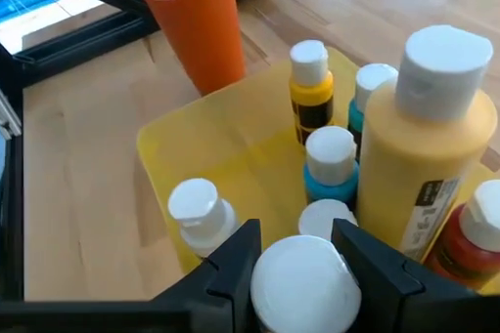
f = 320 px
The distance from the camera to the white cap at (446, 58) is 4.0in.
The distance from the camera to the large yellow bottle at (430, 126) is 4.6in.
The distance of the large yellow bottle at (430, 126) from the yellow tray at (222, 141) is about 8.4in.
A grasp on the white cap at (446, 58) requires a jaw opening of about 1.0in.
